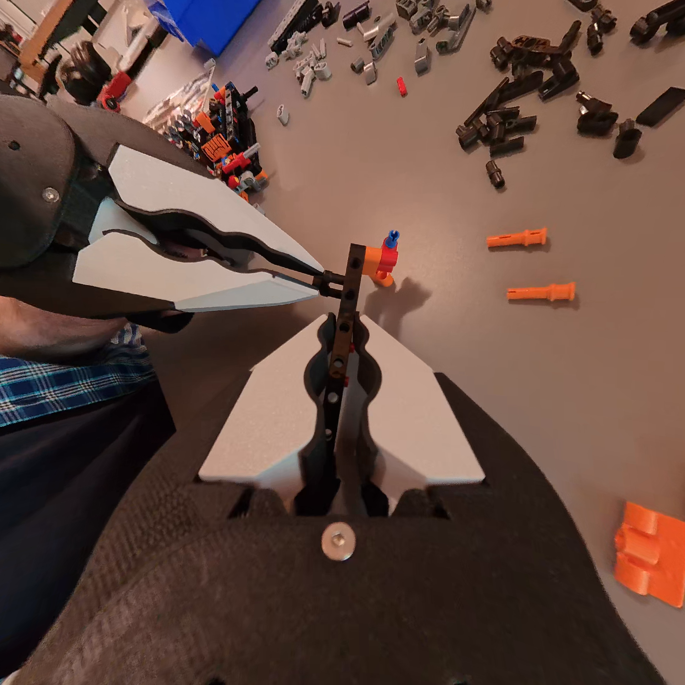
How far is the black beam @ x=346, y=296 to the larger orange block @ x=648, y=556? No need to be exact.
~14 cm.
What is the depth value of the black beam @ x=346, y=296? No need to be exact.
~14 cm.
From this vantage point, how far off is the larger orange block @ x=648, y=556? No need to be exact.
~9 cm.
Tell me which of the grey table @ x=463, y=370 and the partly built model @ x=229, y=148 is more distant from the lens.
The partly built model.
